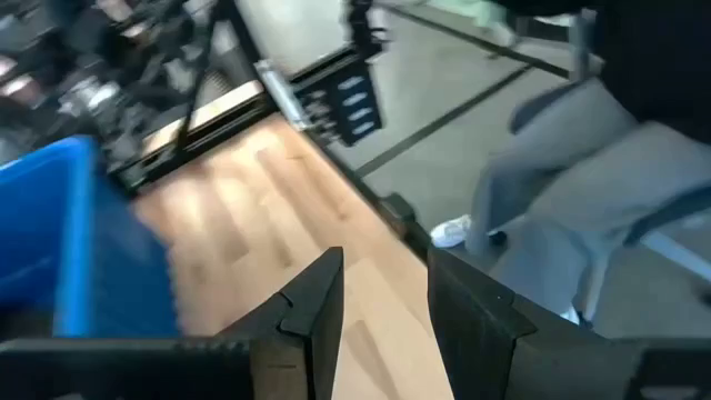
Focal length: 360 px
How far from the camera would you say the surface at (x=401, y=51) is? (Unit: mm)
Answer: 2590 millimeters.
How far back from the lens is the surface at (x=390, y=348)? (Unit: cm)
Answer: 39.9 centimeters.
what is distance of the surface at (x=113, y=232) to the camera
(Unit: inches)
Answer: 16.3 inches.
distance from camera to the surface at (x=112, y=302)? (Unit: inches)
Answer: 13.5 inches.
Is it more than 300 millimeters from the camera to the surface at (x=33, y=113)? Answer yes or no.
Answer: Yes.
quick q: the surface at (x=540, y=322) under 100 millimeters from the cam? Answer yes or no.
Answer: Yes.
